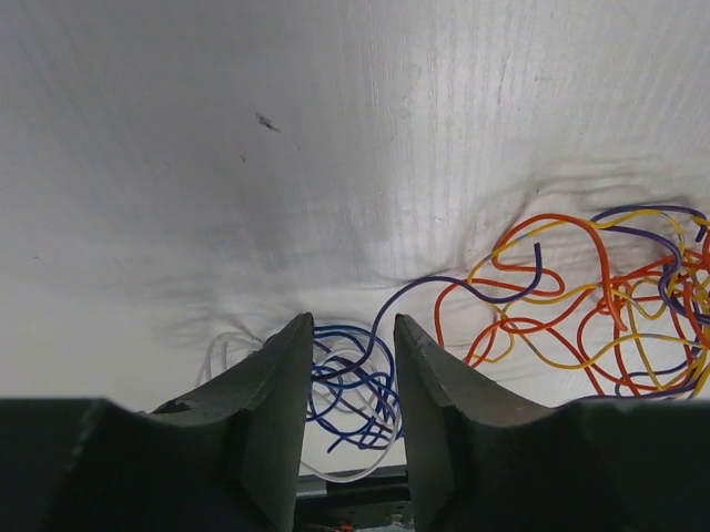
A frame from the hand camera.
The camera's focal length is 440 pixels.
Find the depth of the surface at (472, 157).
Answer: Roughly 13.0 centimeters.
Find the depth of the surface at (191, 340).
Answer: Roughly 18.5 centimeters.
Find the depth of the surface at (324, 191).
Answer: Roughly 13.5 centimeters.
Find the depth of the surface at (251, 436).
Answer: Roughly 6.6 centimeters.
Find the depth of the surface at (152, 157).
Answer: Roughly 12.2 centimeters.
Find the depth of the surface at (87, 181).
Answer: Roughly 12.5 centimeters.
